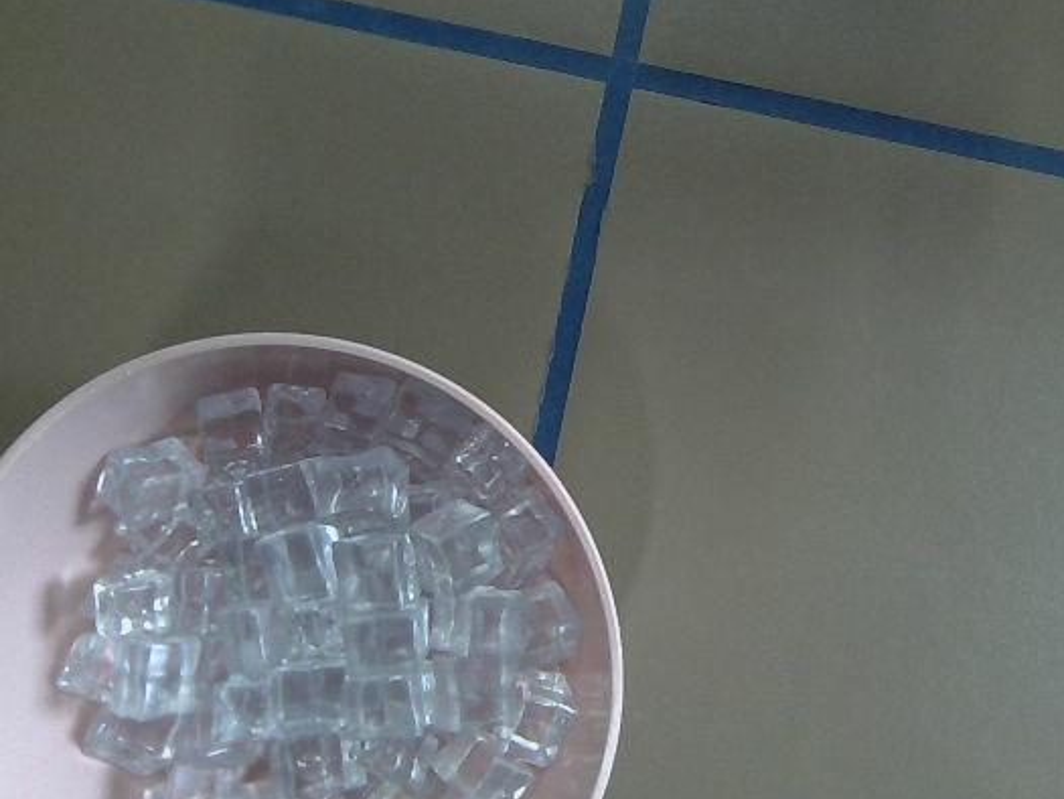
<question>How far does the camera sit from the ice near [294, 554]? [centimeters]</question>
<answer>About 30.8 centimeters</answer>
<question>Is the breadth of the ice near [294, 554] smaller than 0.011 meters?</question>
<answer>No</answer>
